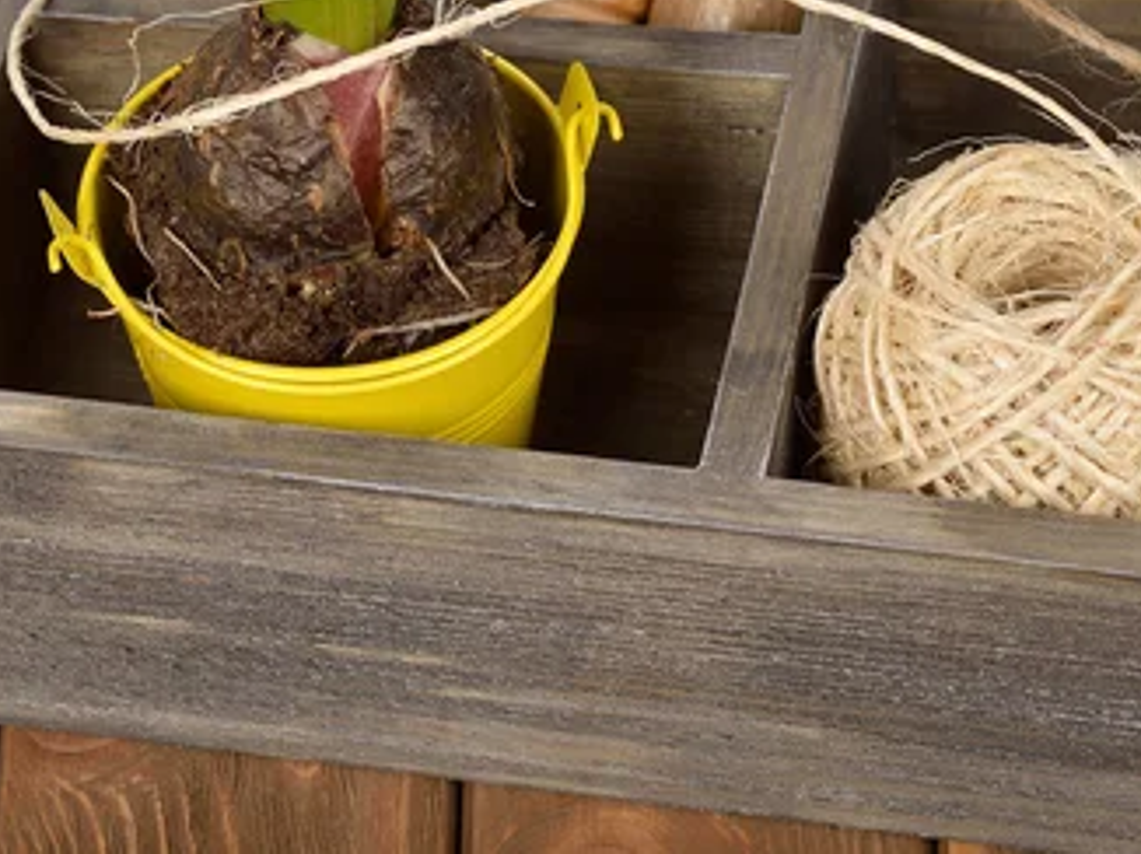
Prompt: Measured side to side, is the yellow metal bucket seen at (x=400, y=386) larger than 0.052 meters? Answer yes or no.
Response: yes

